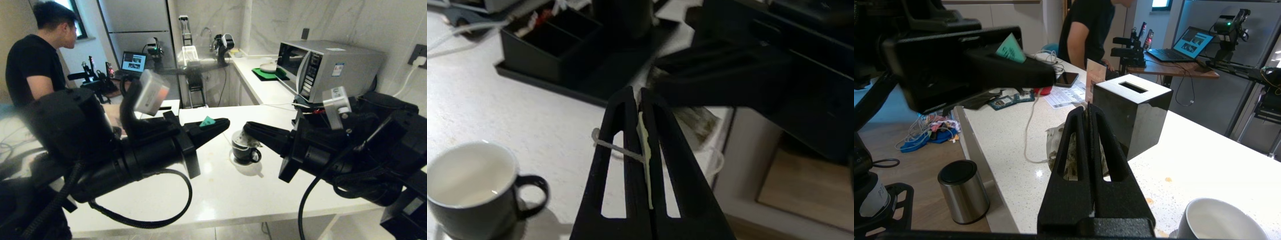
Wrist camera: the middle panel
**I'd like the distance from the camera to the point at <460, 23>.
(a) 74.9 centimeters
(b) 53.1 centimeters**
(a)

**Quick one: depth of the point at <765, 26>?
(a) 41.5 centimeters
(b) 20.1 centimeters
(c) 9.7 centimeters**
(b)

**How far is the point at <480, 187> from me, looking through this camera?
(a) 36.2 centimeters
(b) 7.7 centimeters
(c) 78.5 centimeters
(d) 16.7 centimeters**
(a)

**Judging from the image, how far is the point at <506, 100> from the point at <668, 33>?
(a) 35.2 centimeters
(b) 23.7 centimeters**
(a)

**distance from camera to the point at <502, 110>?
(a) 57.4 centimeters
(b) 126.0 centimeters
(c) 11.9 centimeters
(d) 26.1 centimeters**
(a)

**So how far is the point at <765, 26> from the point at <480, 187>?
(a) 11.2 centimeters
(b) 18.3 centimeters
(c) 29.8 centimeters
(d) 48.4 centimeters**
(c)

**closer to camera: the point at <506, 100> or the point at <437, 42>?
(a) the point at <506, 100>
(b) the point at <437, 42>**
(a)

